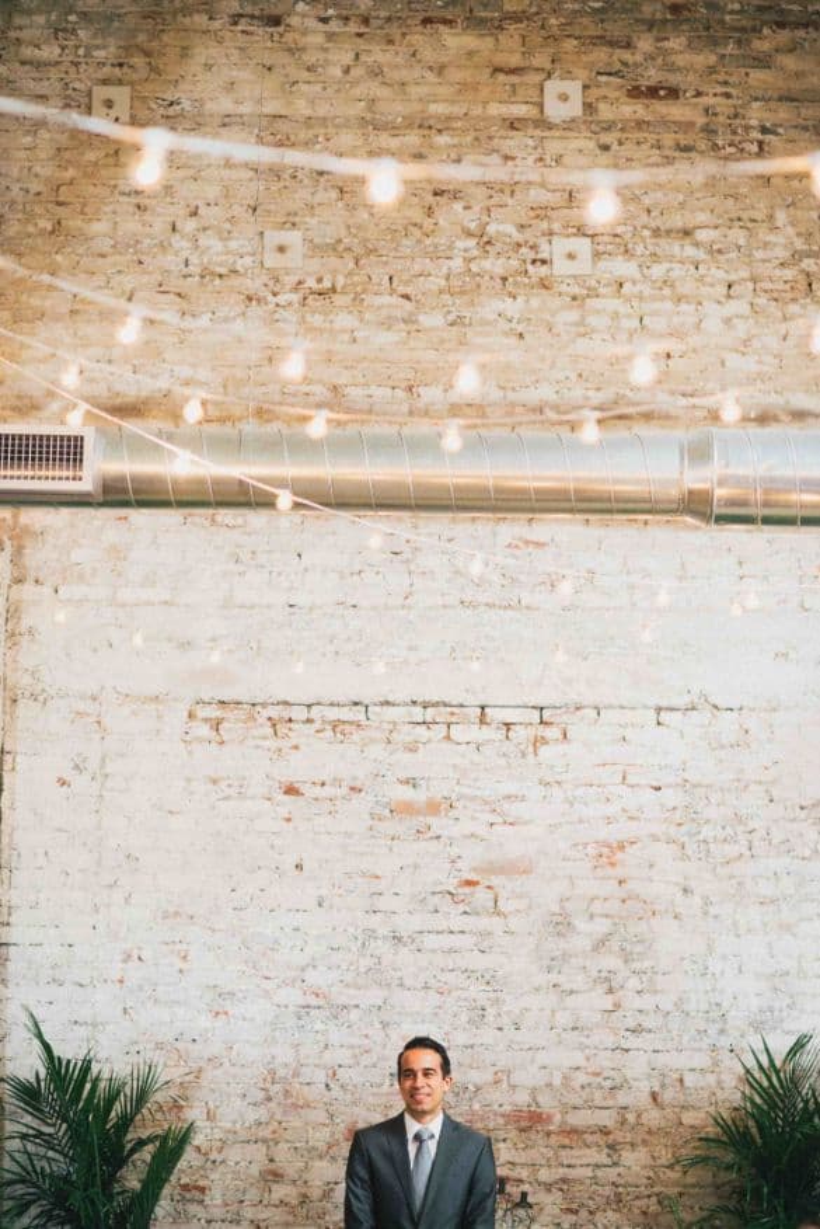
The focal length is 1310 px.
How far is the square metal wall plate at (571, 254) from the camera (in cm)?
569.1
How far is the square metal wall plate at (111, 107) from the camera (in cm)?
577.0
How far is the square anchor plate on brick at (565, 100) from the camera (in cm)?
574.6
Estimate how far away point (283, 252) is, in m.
5.691
